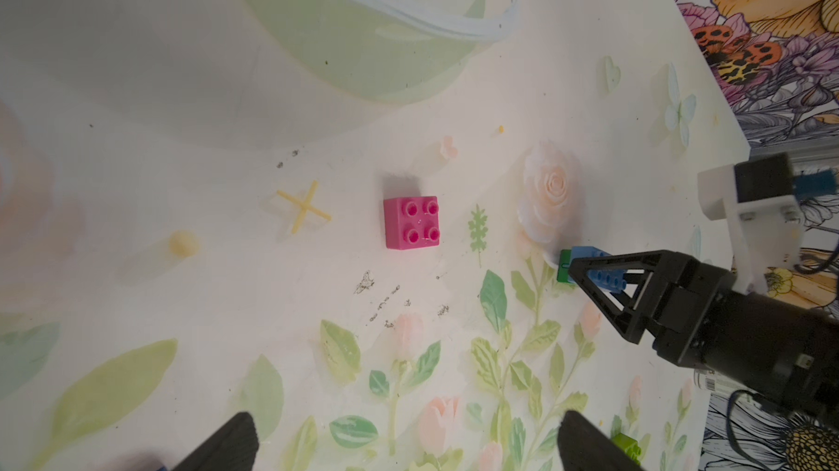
> Determine the vertical component, in the gripper camera image, of the pink cube-like studded brick at [412, 213]'s offset from the gripper's pointing line. Give it in centimetres. Leave out the unit. Count up as positive.
1.9
> With 21 cm more along my pointing direction, would I still be short of the pink cube-like studded brick at [412, 213]?
no
